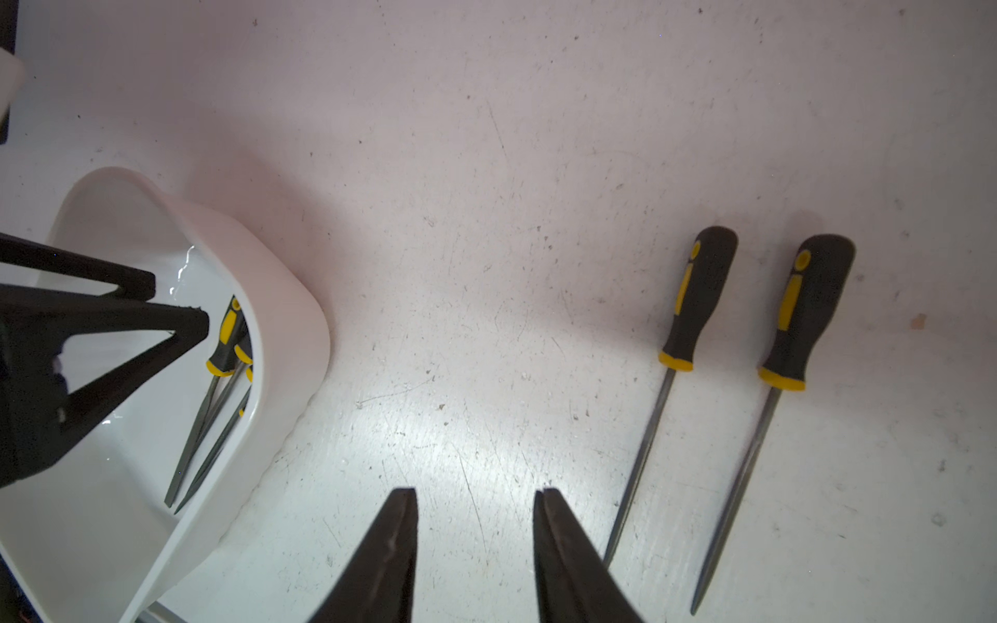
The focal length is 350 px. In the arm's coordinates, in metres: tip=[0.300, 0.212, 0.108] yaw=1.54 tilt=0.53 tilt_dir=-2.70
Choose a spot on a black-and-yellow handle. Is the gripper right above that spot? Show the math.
Black-and-yellow handle: at (822, 265)
Where the gripper would land: (530, 411)
Error right in the image ≈ 0.120 m
Error up in the image ≈ 0.070 m
Image right, in the arm's axes = (cos(yaw), sin(yaw)) = (cos(1.54), sin(1.54)) = (0.031, 1.000)
Image up, in the arm's axes = (-sin(yaw), cos(yaw)) = (-1.000, 0.031)
Move = error right × image right + error up × image up = 0.120 × (0.031, 1.000) + 0.070 × (-1.000, 0.031) = (-0.066, 0.122) m
Goal = tip + move = (0.300, 0.212) + (-0.066, 0.122) = (0.234, 0.334) m
Distance to move = √((-0.066)² + 0.122²) = 0.139 m
Lined up (within 0.02 m)? 0.139 ≥ 0.02, so no
